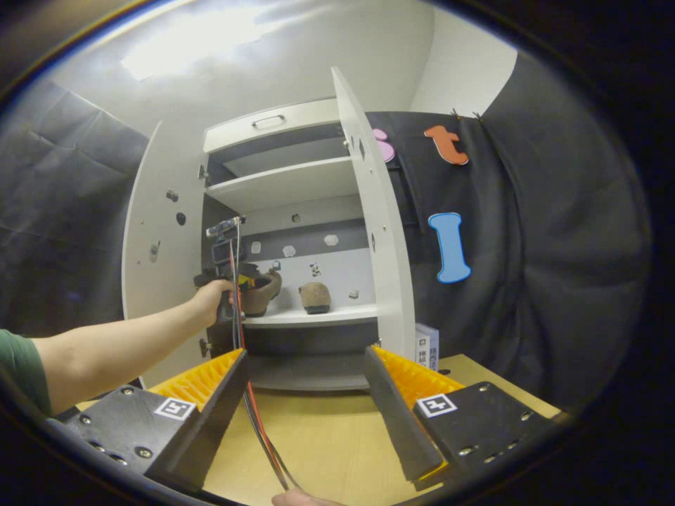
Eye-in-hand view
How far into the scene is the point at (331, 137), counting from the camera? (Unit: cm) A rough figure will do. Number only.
69
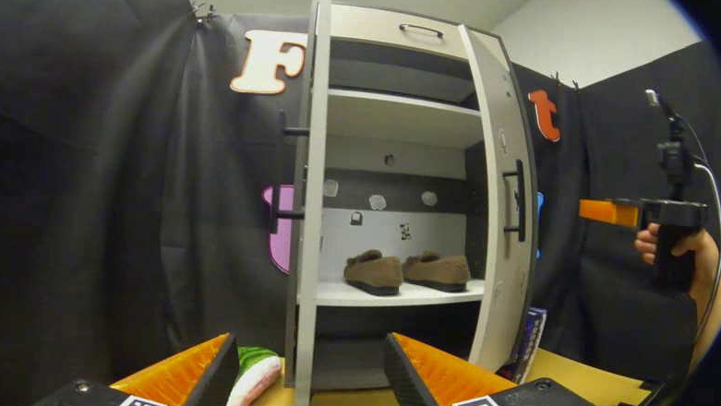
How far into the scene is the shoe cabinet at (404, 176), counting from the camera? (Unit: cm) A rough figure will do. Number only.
88
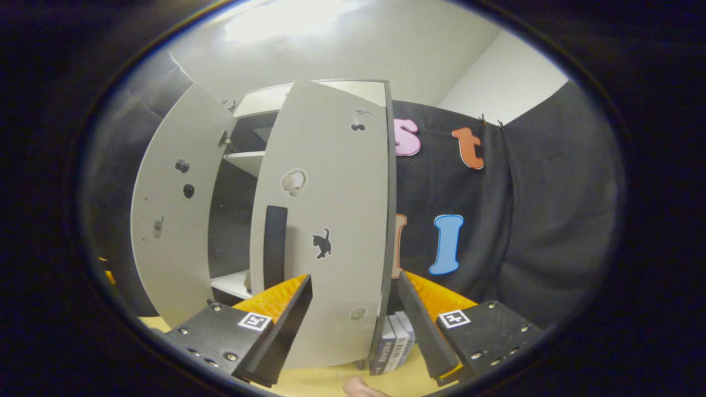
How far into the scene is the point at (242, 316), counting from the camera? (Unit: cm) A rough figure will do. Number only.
6
